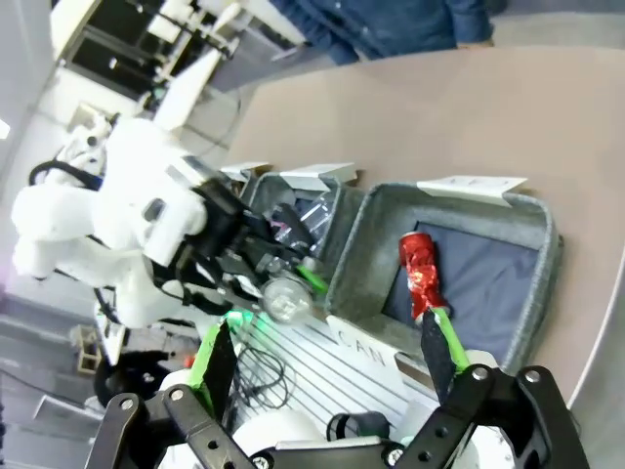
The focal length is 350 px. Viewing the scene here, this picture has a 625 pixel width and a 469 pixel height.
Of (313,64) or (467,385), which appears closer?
(467,385)

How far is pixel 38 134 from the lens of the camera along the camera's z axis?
14.371ft

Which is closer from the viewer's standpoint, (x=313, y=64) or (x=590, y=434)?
(x=590, y=434)

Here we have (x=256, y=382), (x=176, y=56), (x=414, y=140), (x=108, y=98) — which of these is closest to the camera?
(x=414, y=140)

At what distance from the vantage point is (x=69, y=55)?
4.255m

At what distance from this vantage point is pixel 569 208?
389 millimetres

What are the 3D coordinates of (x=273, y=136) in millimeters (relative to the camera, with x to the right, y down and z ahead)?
(-115, -310, 1024)

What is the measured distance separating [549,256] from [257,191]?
625 millimetres

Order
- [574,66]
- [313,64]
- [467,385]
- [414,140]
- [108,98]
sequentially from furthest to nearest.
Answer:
[108,98], [313,64], [414,140], [574,66], [467,385]

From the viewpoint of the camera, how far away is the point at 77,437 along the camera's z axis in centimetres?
264.1

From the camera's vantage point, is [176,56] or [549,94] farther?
[176,56]

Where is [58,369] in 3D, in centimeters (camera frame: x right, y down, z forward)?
(-319.2, 161.4, 346.3)

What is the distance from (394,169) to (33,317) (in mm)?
5498

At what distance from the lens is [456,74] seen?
59.5cm

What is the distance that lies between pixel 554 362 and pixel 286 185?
64.3 centimetres

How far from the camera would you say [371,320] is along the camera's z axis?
550mm

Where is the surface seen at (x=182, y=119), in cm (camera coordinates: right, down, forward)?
(-79.0, -73.4, 198.2)

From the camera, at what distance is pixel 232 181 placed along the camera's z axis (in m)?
1.003

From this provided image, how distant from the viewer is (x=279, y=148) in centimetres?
97.5

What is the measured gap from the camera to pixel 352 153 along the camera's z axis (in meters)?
0.745

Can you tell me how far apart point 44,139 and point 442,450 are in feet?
21.114

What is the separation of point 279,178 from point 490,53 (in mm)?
510

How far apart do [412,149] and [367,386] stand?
0.475 meters
